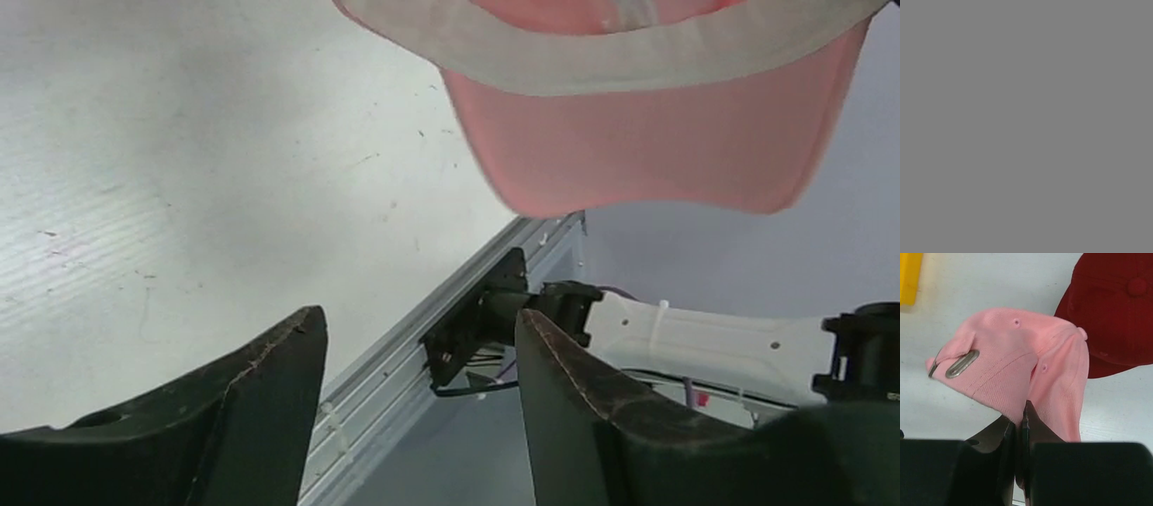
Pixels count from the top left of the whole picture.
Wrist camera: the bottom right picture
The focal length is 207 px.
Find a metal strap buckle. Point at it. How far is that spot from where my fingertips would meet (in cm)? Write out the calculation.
Where the fingertips would meet: at (1021, 405), depth: about 14.9 cm
Metal strap buckle: at (961, 364), depth: about 11.8 cm
Forward = object depth - fingertip depth = 11.8 - 14.9 = -3.1 cm
Right of the fingertips: about -3.3 cm
Down from the fingertips: about -2.7 cm
Straight-line distance = sqrt(forward^2 + right^2 + down^2) = sqrt((-3.1)^2 + (-3.3)^2 + (-2.7)^2) = 5.3 cm
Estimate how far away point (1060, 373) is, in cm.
17.9
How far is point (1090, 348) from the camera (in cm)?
26.4
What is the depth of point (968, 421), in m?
0.47
